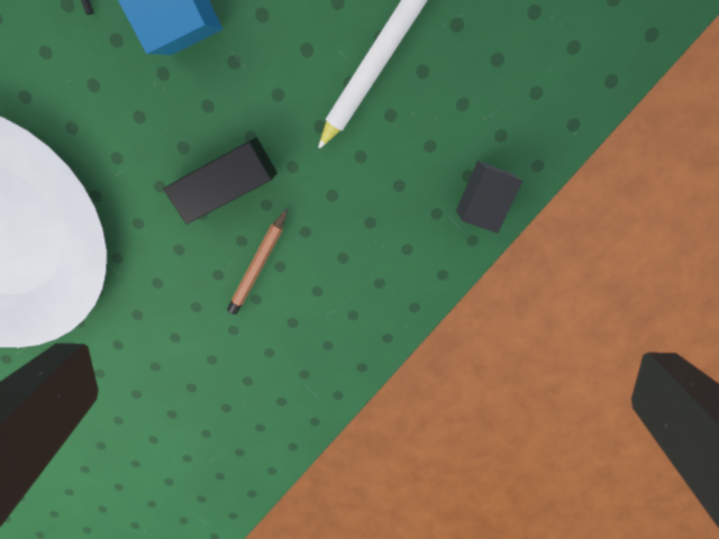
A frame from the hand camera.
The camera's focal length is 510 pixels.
> Find the distance between the pencil at (257, 264) and the camera.
A. 5.5 cm
B. 19.3 cm
C. 36.2 cm
D. 10.3 cm
C. 36.2 cm
> What distance separates the surface at (527, 531) from the camera?
A. 77.9 cm
B. 161.2 cm
B. 161.2 cm
> The surface at (470, 239) is how far from the camera?
A. 65.1 cm
B. 36.0 cm
B. 36.0 cm
> Estimate the distance from the camera to the surface at (145, 343).
A. 18.8 cm
B. 4.2 cm
C. 39.7 cm
D. 8.9 cm
C. 39.7 cm
> Which has more distance from the camera: the surface at (558, 288) or the surface at (472, 212)?
A. the surface at (472, 212)
B. the surface at (558, 288)
B. the surface at (558, 288)
> closest to cam between the surface at (55, 508) and the block at (220, 181)?
A. the surface at (55, 508)
B. the block at (220, 181)
B. the block at (220, 181)
> Is it more than 14 cm from the camera to the marker at (371, 66)?
A. Yes
B. No
A. Yes
> How far is the surface at (89, 524) from me, looking through this camera?
A. 47.0 cm
B. 21.8 cm
A. 47.0 cm
